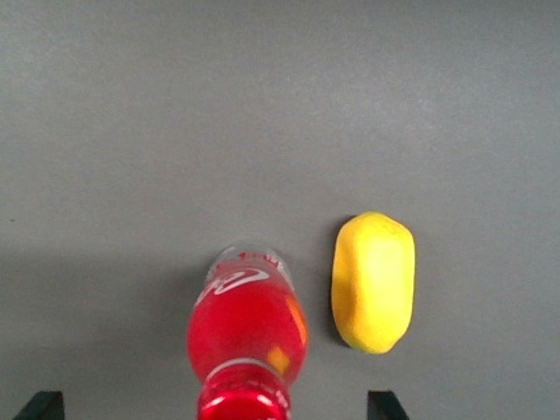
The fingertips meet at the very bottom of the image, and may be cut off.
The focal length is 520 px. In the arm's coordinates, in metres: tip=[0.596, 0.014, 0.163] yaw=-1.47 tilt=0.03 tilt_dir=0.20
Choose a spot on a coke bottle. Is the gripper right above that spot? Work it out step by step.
Coke bottle: pixel (246, 359)
Where the gripper would land: (210, 400)
Offset right in the picture: about 0.011 m
Offset up in the picture: about 0.009 m
Picture right, in the arm's axes = (cos(yaw), sin(yaw)) = (cos(-1.47), sin(-1.47)) = (0.101, -0.995)
Picture up, in the arm's axes = (-sin(yaw), cos(yaw)) = (0.995, 0.101)
Move = offset right * picture right + offset up * picture up = 0.011 * (0.101, -0.995) + 0.009 * (0.995, 0.101) = (0.010, -0.010) m
Target = tip + move = (0.596, 0.014) + (0.010, -0.010) = (0.606, 0.004) m
Length of the move = sqrt(0.010^2 + (-0.010)^2) = 0.014 m
Lined up (within 0.02 m)? 0.014 < 0.02, so yes
